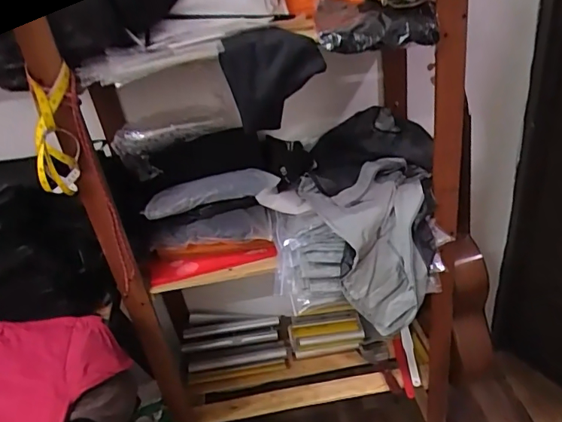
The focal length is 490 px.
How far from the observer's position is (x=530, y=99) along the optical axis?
141.1 cm

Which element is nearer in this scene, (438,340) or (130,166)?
(130,166)

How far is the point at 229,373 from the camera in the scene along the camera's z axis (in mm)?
1562

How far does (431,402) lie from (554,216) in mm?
725

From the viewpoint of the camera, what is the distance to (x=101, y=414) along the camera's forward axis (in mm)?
859

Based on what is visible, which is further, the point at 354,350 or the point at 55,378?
the point at 354,350

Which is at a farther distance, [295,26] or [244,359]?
[244,359]

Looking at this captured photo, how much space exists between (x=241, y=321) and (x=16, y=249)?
0.807 meters

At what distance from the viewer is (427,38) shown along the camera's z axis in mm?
905

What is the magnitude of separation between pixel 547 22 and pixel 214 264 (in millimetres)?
1066

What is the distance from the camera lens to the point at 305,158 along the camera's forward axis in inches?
52.86

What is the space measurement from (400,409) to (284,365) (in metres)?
0.452

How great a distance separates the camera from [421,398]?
1.641 metres

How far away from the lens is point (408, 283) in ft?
3.586

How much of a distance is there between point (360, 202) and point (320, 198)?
0.319ft

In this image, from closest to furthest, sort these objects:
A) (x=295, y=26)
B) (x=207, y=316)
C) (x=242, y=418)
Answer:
(x=295, y=26), (x=242, y=418), (x=207, y=316)

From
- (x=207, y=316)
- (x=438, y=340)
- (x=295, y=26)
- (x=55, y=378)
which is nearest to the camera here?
(x=55, y=378)

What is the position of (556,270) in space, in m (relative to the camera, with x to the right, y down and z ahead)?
(0.910, 0.195, 1.617)

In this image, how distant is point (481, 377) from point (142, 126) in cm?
122.7

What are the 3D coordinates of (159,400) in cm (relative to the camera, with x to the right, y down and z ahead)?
(-33.5, 52.4, 135.5)

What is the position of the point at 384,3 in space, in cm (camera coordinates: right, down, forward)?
(21.3, -42.9, 101.3)

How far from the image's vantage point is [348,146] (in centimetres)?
131.1

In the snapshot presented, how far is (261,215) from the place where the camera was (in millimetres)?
1215
